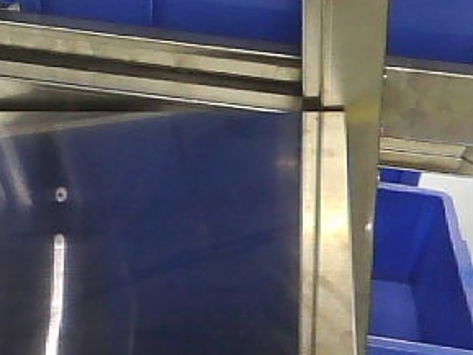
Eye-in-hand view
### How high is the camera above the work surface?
It's 32.1 centimeters up.

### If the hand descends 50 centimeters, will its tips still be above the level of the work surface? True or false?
false

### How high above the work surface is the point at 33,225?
It's 0.0 centimeters up.

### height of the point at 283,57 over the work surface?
Its height is 2.4 centimeters.

